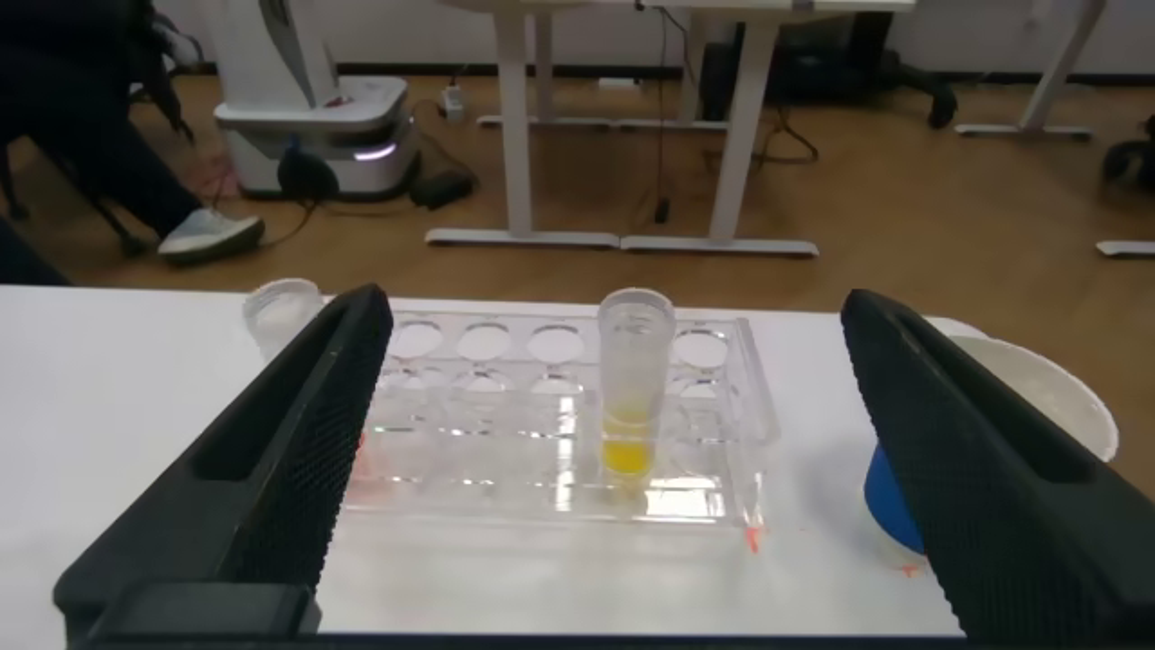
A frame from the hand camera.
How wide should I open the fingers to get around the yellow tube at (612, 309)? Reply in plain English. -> The span of the yellow tube at (612, 309) from edge to edge is 26mm.
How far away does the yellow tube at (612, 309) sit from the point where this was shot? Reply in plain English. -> The z-distance from the camera to the yellow tube at (612, 309) is 234mm.
